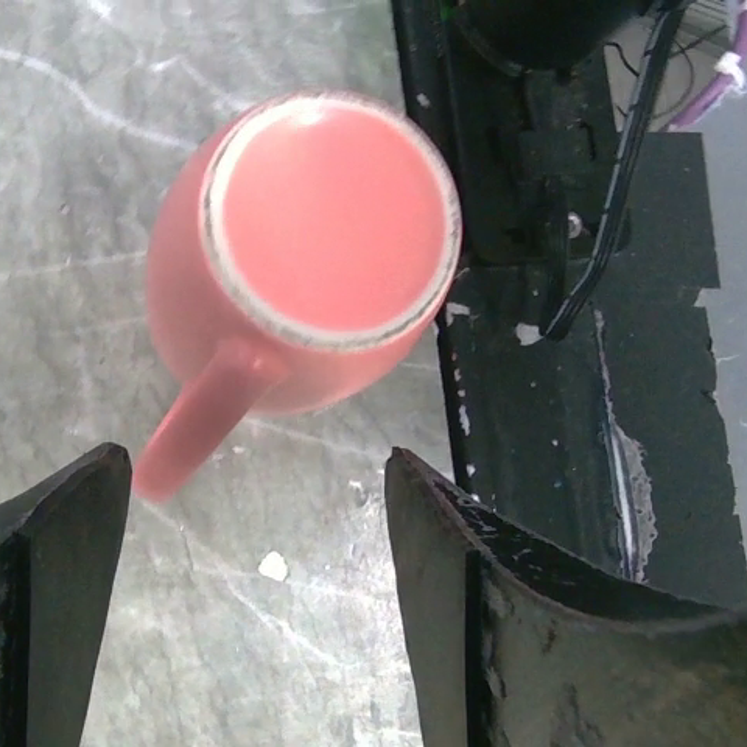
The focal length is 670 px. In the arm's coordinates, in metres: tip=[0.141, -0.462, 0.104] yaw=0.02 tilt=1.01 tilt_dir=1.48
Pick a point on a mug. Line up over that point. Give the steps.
Mug: at (305, 232)
Going straight down, the gripper lands at: (222, 455)
Offset right in the image: about 0.008 m
Offset up in the image: about 0.047 m
Image right, in the arm's axes = (cos(yaw), sin(yaw)) = (cos(0.02), sin(0.02)) = (1.000, 0.020)
Image up, in the arm's axes = (-sin(yaw), cos(yaw)) = (-0.020, 1.000)
Move = offset right * image right + offset up * image up = 0.008 * (1.000, 0.020) + 0.047 * (-0.020, 1.000) = (0.007, 0.047) m
Target = tip + move = (0.141, -0.462) + (0.007, 0.047) = (0.148, -0.415) m
Length of the move = sqrt(0.007^2 + 0.047^2) = 0.048 m
Lined up before moving (within 0.02 m)? 0.048 >= 0.02, so no
